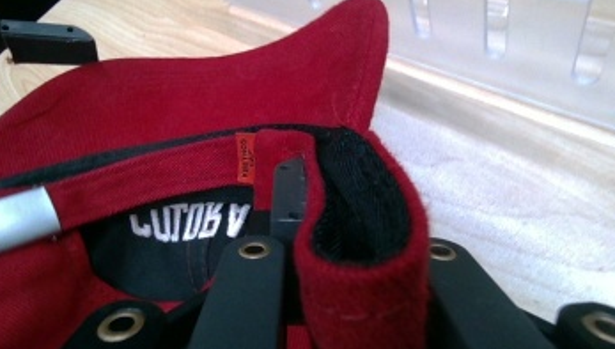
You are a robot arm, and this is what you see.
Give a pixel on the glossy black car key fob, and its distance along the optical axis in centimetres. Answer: The camera can't see the glossy black car key fob from here.
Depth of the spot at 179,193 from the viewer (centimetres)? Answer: around 15.9 cm
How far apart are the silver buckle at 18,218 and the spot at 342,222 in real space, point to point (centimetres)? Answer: around 13.8 cm
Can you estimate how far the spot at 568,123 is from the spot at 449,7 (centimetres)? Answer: around 8.1 cm
